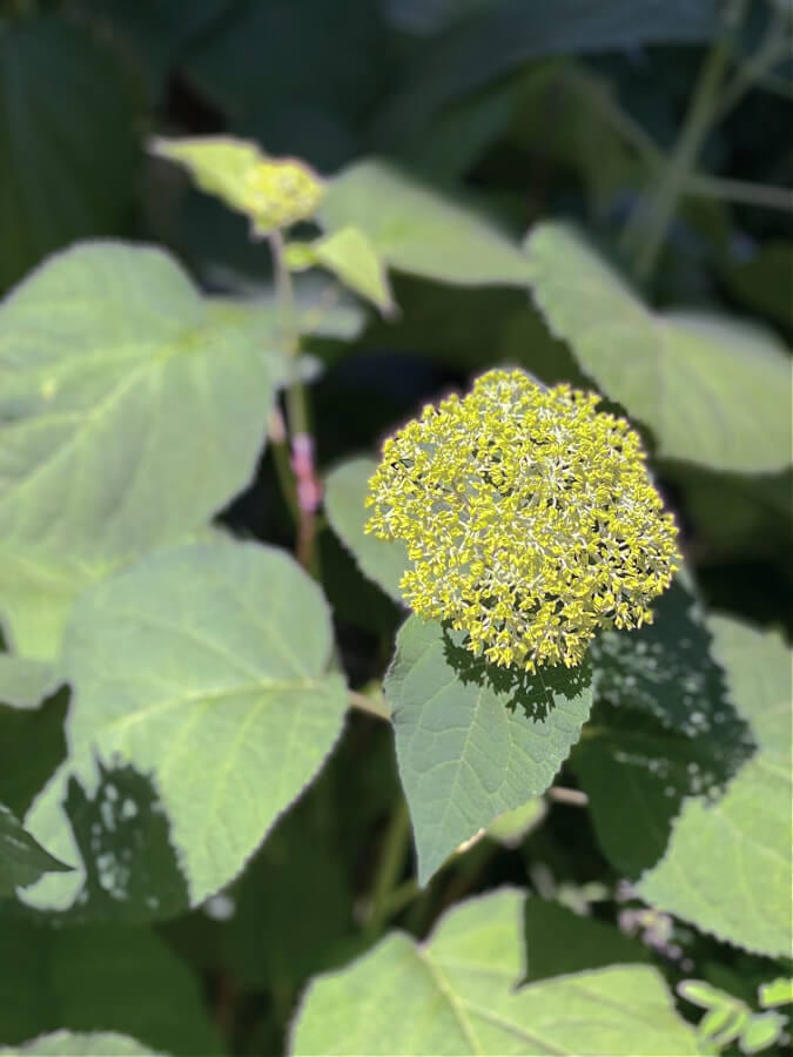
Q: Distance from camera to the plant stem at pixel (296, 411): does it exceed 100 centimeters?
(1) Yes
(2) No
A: 2
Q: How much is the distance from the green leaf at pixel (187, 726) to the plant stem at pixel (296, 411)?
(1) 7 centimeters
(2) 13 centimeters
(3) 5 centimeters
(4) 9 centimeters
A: 2
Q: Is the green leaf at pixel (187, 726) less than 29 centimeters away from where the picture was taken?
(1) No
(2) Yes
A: 1
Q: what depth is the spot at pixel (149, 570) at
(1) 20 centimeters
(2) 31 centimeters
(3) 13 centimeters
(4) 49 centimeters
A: 4
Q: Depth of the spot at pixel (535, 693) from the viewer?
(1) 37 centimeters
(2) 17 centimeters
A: 1
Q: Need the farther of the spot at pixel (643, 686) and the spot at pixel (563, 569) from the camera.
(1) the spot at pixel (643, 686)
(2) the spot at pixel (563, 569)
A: 1
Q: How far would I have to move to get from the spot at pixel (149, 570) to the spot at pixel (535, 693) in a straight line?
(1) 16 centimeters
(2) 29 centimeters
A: 1
